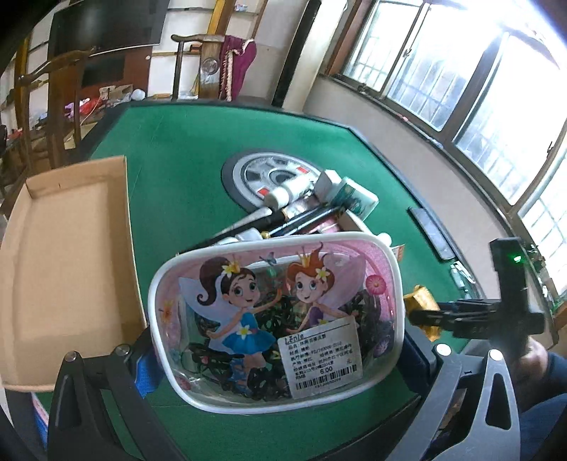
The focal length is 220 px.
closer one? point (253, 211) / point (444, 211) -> Point (253, 211) is nearer.
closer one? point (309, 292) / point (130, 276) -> Point (309, 292) is nearer.
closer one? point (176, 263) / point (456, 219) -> Point (176, 263) is nearer.
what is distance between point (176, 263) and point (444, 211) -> It's about 138.6 cm.
